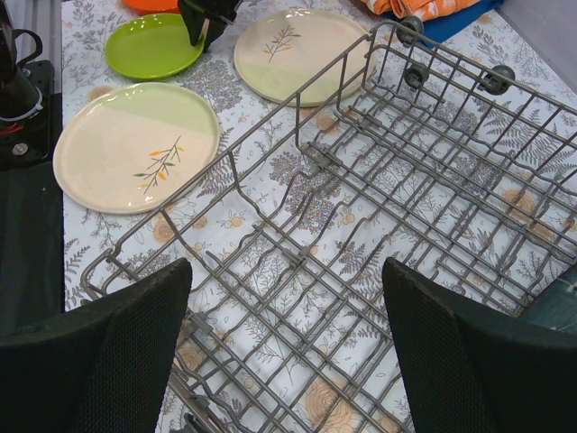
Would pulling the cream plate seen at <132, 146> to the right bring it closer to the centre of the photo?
yes
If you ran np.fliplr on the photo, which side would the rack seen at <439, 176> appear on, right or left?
left
